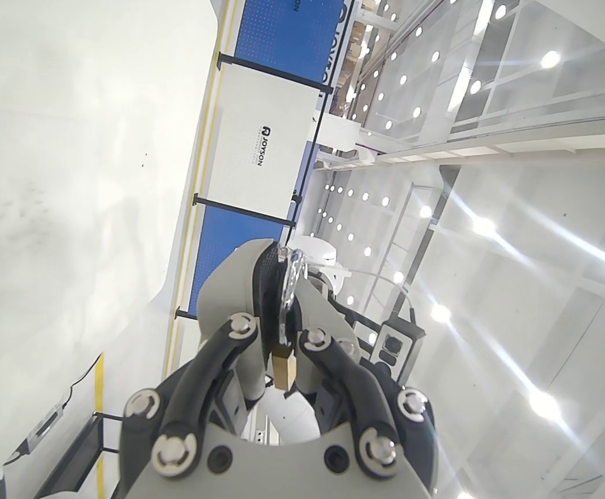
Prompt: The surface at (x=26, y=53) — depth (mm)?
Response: approx. 170 mm

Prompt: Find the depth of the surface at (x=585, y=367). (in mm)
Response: approx. 5252 mm

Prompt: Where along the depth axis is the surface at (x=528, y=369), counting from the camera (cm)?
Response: approx. 598.0 cm

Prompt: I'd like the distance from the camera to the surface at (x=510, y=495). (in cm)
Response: approx. 560.1 cm

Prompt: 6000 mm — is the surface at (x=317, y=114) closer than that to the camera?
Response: yes

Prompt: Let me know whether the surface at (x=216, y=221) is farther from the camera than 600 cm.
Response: no

